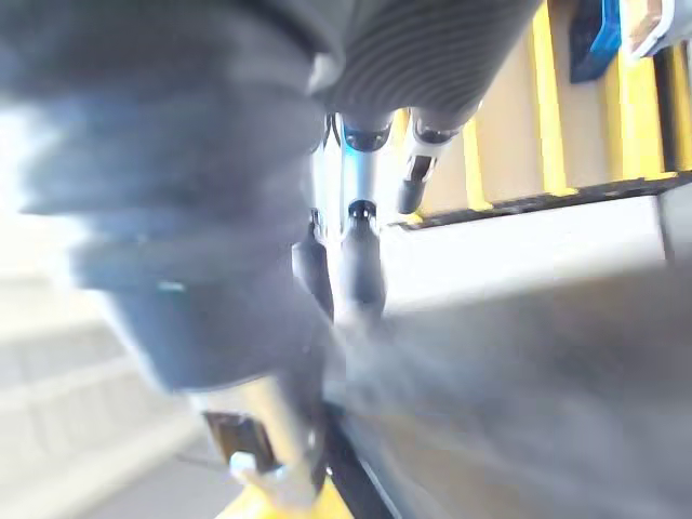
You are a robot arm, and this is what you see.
Of the pair pixel 285,460 and pixel 258,254, the one farther out is pixel 285,460.
From the viewpoint of this photo, pixel 490,493 is 3.8 inches away.
Comparing how far pixel 149,45 and pixel 505,402 are from the camera, the farther is pixel 505,402.
Pixel 424,68 sits 2.6 inches from the camera.
The camera sees pixel 562,454 at a depth of 3.1 inches.
